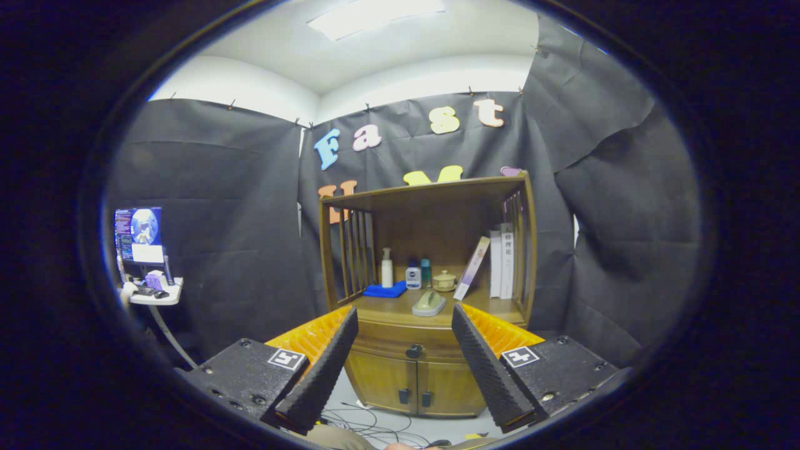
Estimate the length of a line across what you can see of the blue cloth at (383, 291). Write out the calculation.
Real size ≈ 16.4 cm
Edge pixels: (363, 294), (406, 288)
Size in the image = √((406 − 363)² + (294 − 288)²) = 43 px
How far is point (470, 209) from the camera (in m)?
0.746
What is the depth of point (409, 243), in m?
0.826
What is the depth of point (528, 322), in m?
0.352
